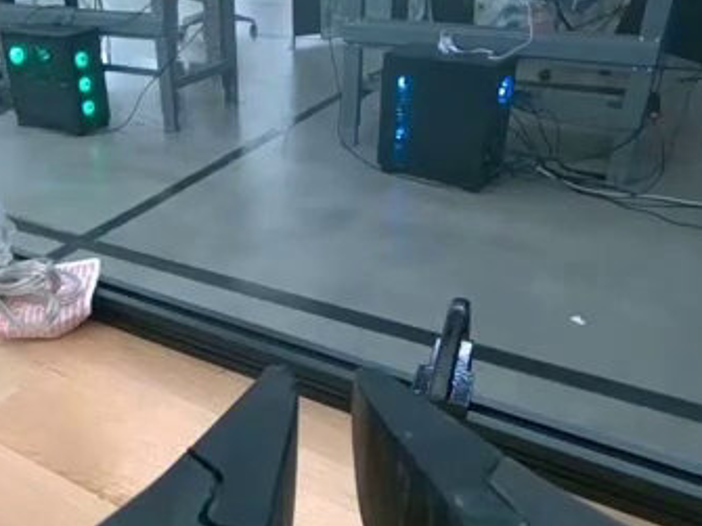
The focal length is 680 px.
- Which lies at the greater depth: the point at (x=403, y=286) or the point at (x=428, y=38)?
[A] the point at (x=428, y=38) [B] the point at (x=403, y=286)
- A
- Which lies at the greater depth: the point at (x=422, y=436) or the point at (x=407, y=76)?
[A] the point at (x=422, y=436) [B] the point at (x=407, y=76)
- B
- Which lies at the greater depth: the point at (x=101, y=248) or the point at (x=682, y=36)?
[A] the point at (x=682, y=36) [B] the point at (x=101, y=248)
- A
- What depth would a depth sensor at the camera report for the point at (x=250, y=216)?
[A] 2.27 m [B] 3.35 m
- A
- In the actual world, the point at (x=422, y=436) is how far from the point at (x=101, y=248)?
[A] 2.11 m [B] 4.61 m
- A
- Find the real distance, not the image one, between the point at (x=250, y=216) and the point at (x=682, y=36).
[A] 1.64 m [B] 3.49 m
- A
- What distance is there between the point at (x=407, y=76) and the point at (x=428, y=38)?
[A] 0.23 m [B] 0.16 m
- B
